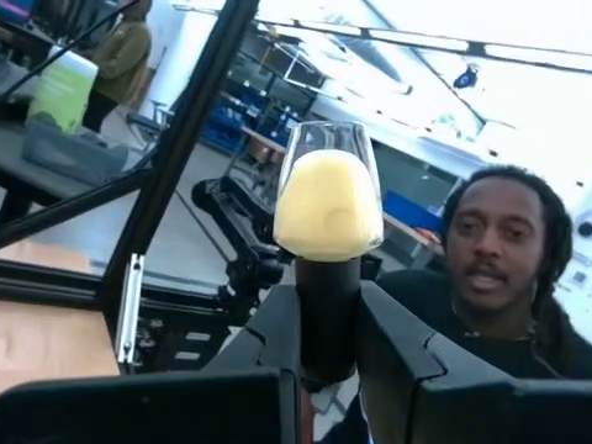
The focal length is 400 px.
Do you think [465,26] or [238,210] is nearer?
[238,210]

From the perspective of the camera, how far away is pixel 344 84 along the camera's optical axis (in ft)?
14.487

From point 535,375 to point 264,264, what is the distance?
0.445 m

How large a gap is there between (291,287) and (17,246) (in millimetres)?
684

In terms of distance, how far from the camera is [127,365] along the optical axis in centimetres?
52.1

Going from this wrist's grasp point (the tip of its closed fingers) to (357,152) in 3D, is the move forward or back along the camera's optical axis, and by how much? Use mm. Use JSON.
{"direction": "back", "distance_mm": 21}

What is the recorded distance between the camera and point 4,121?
2.980 ft

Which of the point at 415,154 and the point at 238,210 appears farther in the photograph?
the point at 415,154

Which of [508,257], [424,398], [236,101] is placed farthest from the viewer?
[236,101]

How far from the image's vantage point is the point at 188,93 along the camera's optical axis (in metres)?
0.538

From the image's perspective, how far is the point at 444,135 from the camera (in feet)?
14.161

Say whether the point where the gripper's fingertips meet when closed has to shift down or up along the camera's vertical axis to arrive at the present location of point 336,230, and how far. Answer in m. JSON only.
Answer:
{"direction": "up", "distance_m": 0.019}

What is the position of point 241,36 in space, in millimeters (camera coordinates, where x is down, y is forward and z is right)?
(-247, 531, -73)

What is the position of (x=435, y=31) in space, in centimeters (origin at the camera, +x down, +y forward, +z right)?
(-167.3, 351.5, 122.8)

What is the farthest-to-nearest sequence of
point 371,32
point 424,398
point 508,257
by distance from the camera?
point 371,32, point 508,257, point 424,398

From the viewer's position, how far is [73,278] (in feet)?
1.985

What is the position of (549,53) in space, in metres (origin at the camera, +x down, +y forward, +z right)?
(-1.243, 2.952, 1.871)

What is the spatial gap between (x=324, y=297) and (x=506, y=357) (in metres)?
0.580

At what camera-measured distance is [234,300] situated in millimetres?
753

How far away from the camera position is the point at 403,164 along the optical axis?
4.442 metres

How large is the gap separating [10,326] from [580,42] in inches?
139.85

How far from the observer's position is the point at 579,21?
108.60 inches

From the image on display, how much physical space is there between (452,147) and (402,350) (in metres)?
4.599

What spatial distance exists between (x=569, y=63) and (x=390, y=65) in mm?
1793

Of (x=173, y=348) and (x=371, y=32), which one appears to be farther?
(x=371, y=32)

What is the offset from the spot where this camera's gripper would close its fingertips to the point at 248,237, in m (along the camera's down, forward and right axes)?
(0.009, 0.653, -0.100)

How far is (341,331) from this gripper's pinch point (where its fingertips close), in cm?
1.9
